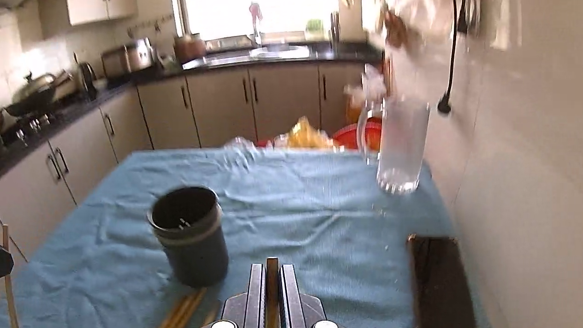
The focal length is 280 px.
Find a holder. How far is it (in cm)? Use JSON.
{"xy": [192, 243], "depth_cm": 29.3}
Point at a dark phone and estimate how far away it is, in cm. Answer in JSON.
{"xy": [440, 287], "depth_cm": 28.3}
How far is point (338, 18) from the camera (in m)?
1.521
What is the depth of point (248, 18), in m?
1.760
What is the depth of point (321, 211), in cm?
43.8
